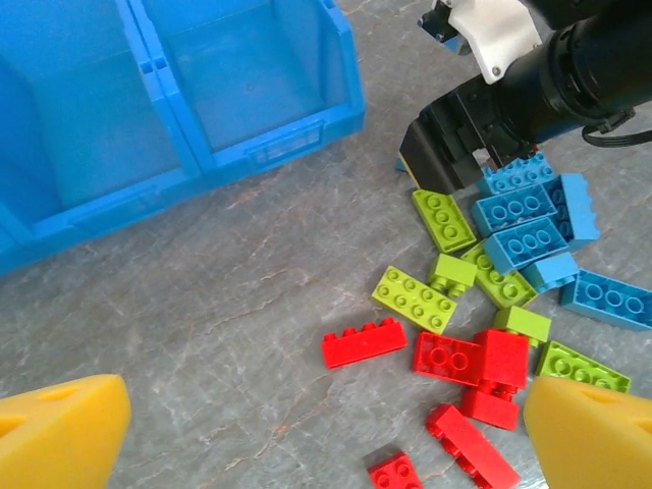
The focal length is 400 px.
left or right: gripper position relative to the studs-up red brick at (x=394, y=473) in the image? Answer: left
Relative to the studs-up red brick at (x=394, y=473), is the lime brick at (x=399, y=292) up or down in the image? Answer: up
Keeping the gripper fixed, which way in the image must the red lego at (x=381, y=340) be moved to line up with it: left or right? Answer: left
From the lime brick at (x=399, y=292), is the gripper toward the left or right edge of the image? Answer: left
